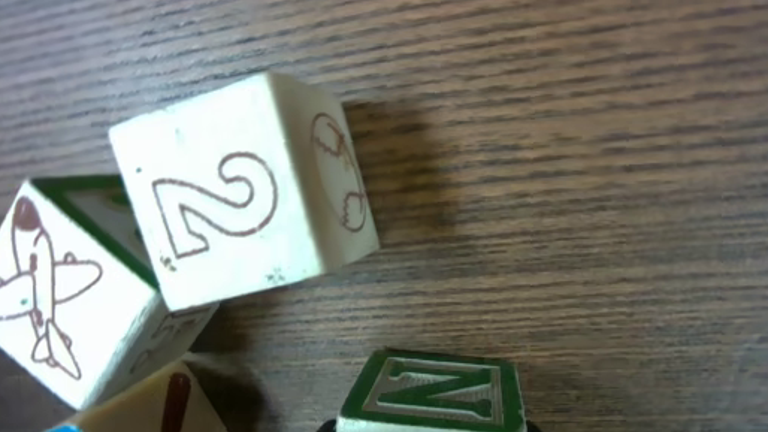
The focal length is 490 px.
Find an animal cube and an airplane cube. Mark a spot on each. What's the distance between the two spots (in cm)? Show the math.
Animal cube: at (429, 426), depth ≈ 7.7 cm
Airplane cube: at (64, 304), depth ≈ 8.0 cm
Offset in the image plane ≈ 6.4 cm
Depth offset = 8.0 − 7.7 = 0.3 cm
Total distance = √(offset in the image plane² + depth offset²) = √(6.4² + 0.3²) = 6.4 cm
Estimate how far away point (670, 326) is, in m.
0.094
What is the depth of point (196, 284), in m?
0.076
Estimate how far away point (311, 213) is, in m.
0.071
